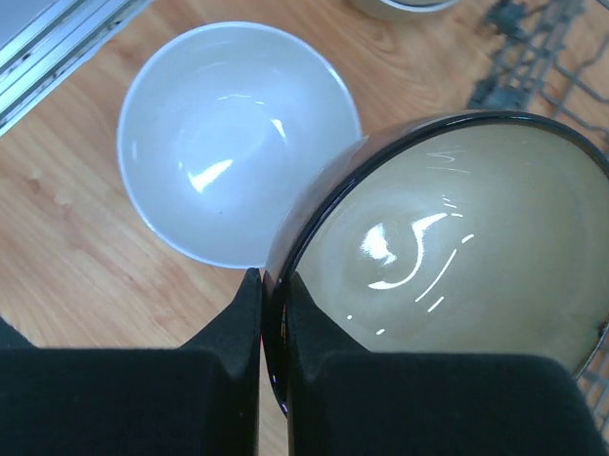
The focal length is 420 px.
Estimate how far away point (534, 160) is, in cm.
14.5
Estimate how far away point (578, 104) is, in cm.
39.1
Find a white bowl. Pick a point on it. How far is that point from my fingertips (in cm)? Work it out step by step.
Where the fingertips would meet: at (275, 278), depth ≈ 14.9 cm
White bowl: at (239, 116), depth ≈ 31.6 cm
Ahead = object depth - fingertip depth = 31.6 - 14.9 = 16.7 cm
Right of the fingertips ≈ -2.7 cm
Down from the fingertips ≈ -10.0 cm
Straight-line distance = sqrt(ahead^2 + right^2 + down^2) = sqrt(16.7^2 + (-2.7)^2 + (-10.0)^2) = 19.7 cm
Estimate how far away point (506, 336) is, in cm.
17.0
